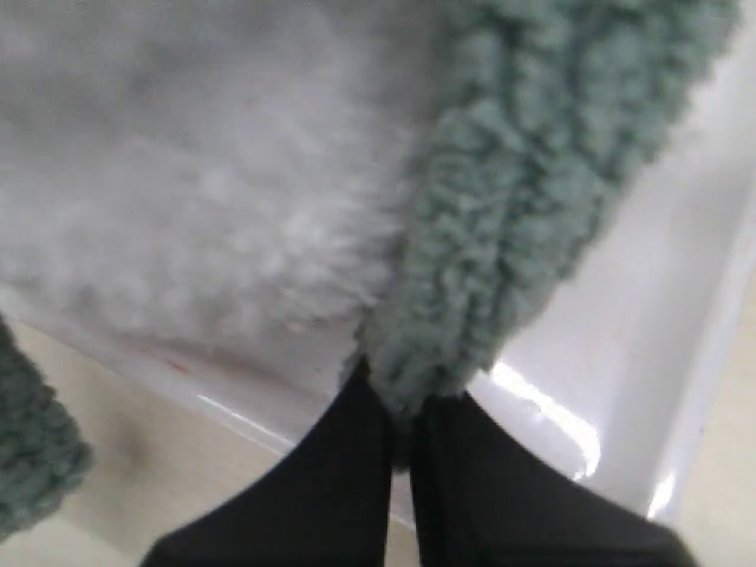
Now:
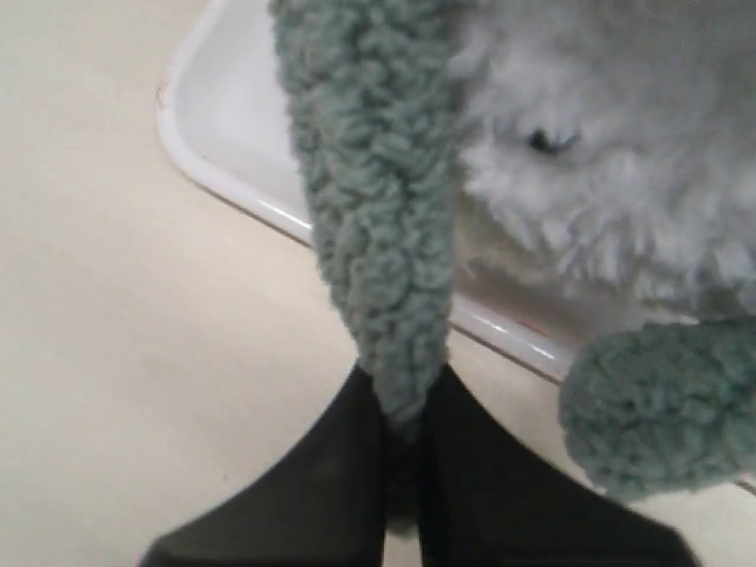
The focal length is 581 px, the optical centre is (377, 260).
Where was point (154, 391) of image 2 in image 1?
out of view
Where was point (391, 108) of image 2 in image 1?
out of view
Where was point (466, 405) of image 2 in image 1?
on the gripper
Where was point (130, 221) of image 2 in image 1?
out of view
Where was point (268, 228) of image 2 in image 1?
out of view
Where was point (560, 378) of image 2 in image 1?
[204, 416]
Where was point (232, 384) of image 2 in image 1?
out of view
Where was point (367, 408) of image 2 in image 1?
on the gripper
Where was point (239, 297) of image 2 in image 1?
out of view
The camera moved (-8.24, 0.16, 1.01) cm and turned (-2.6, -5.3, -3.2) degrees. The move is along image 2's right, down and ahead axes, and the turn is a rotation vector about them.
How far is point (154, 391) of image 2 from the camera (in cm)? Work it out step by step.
Match in image 1: out of view, so can't triangulate
Depth ≈ 17.3 cm
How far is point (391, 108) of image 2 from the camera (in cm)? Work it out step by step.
Match in image 1: out of view, so can't triangulate
Depth ≈ 8.4 cm
